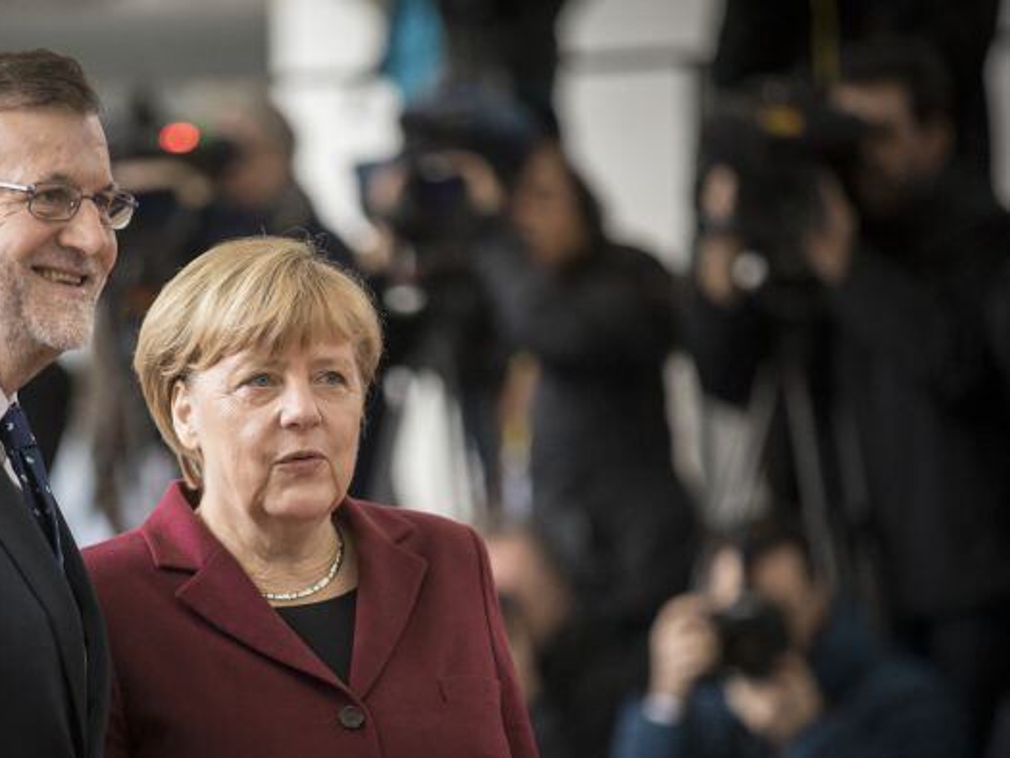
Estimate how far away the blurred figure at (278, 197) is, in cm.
945.3
